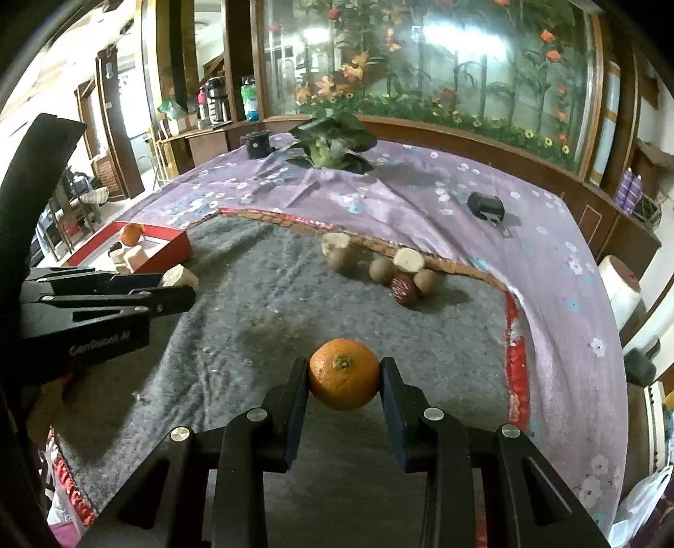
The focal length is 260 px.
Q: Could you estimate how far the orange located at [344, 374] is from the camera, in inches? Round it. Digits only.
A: 4
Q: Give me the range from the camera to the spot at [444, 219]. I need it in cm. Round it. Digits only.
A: 31
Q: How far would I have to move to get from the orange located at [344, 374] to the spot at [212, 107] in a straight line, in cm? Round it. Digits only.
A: 206
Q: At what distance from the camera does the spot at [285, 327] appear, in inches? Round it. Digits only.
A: 8
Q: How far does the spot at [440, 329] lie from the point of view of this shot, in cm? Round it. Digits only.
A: 19
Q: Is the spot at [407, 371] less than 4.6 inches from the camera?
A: no
